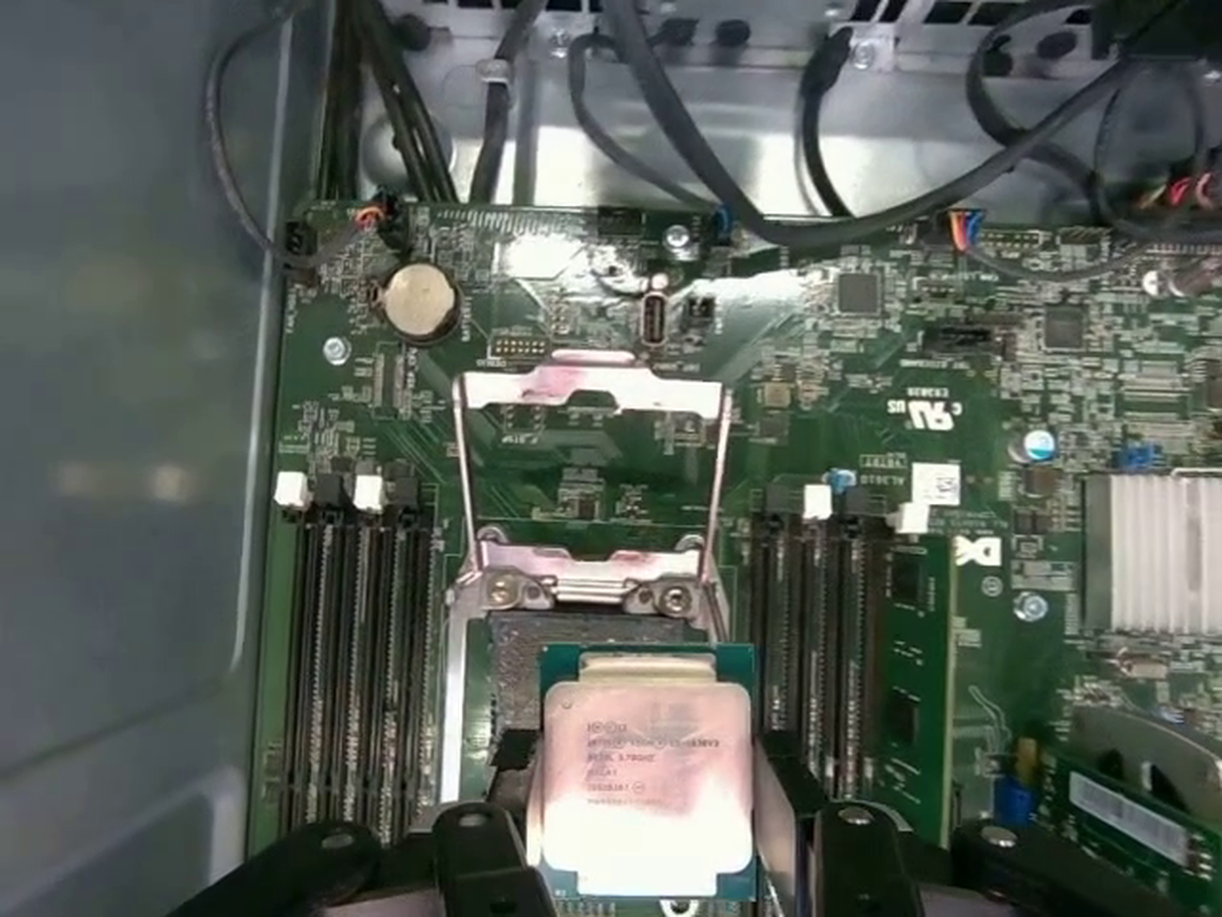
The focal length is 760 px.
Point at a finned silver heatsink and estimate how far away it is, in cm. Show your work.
Position in the image: (1152, 524)
Edges: (1153, 476), (1153, 631)
Apparent size = 631 - 476 = 155 px
Physical size: about 4.1 cm
Depth = focal length * physical size / apparent size = 760 * 4.1 / 155 = 20.1 cm
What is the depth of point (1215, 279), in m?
0.21
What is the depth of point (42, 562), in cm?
13.2
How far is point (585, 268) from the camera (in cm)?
21.4
